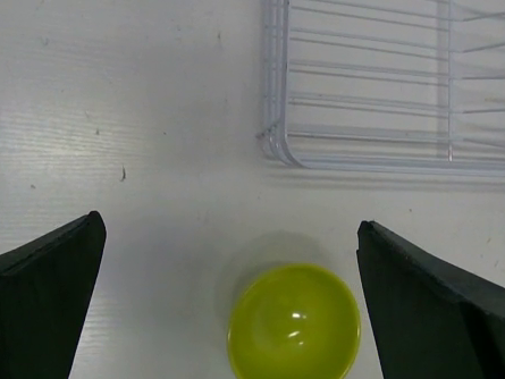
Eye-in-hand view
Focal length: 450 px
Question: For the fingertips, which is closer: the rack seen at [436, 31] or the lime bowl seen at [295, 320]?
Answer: The answer is the lime bowl.

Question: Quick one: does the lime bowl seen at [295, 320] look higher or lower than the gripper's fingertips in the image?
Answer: In the image, the lime bowl seen at [295, 320] appears lower than the gripper's fingertips.

